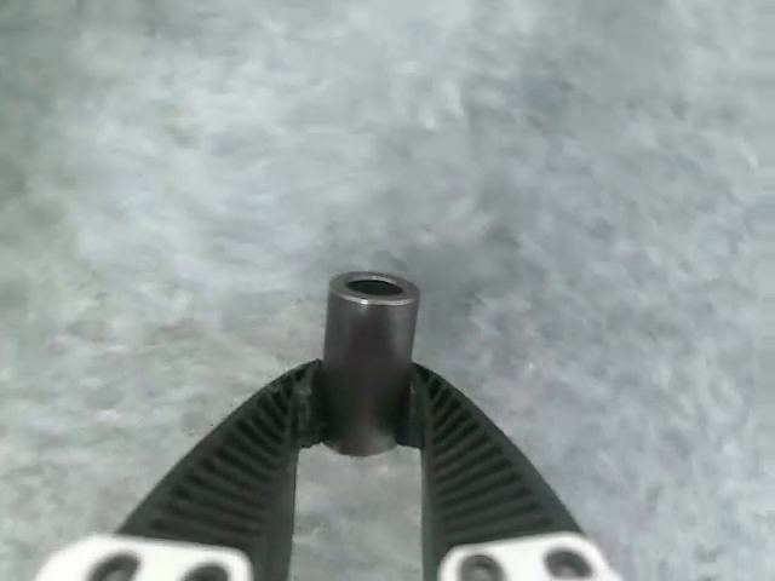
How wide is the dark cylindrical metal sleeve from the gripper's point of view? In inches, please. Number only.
0.7
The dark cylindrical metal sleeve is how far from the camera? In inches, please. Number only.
4.3
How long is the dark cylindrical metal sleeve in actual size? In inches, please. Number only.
1.6
